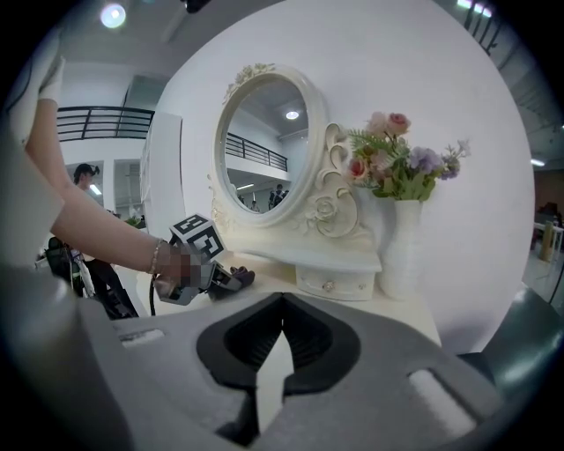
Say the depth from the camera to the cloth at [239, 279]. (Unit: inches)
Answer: 12.1 inches
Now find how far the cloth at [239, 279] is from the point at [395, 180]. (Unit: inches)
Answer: 15.2 inches
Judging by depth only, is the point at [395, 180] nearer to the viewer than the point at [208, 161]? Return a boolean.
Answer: true
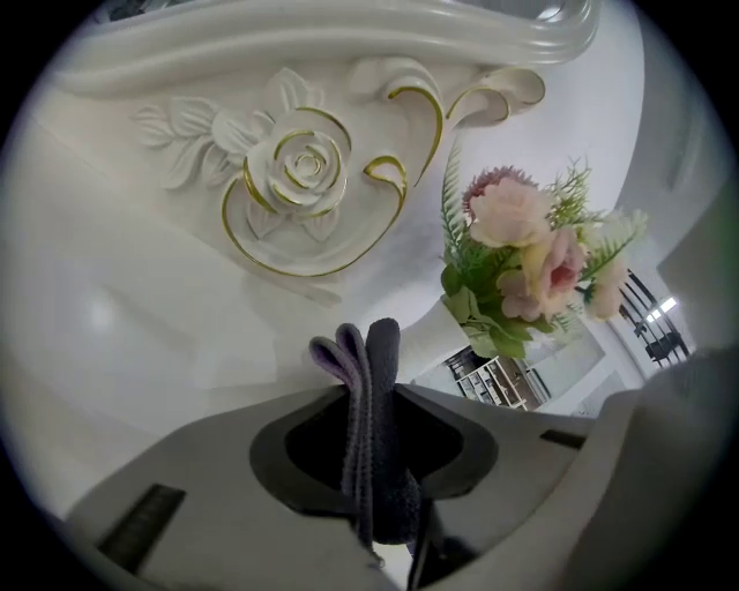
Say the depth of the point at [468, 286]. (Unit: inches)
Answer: 5.0 inches
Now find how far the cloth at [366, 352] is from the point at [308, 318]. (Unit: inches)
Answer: 3.7 inches
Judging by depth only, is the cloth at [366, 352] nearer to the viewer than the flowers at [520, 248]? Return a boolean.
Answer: false
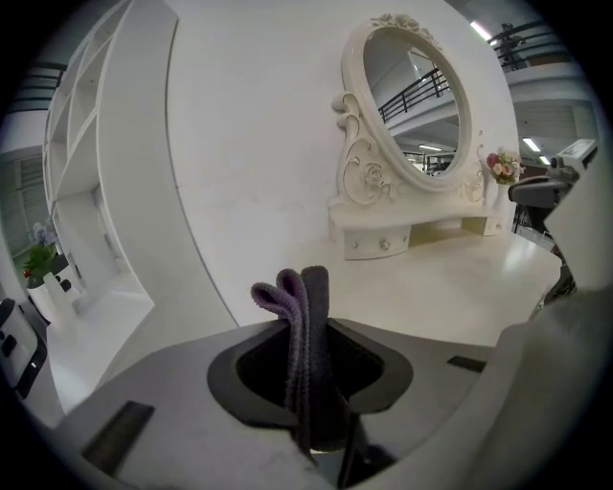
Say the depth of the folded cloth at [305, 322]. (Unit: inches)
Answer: 3.7 inches
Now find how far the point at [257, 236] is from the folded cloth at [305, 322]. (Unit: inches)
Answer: 16.1 inches
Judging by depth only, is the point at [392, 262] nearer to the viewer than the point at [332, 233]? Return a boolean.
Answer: true
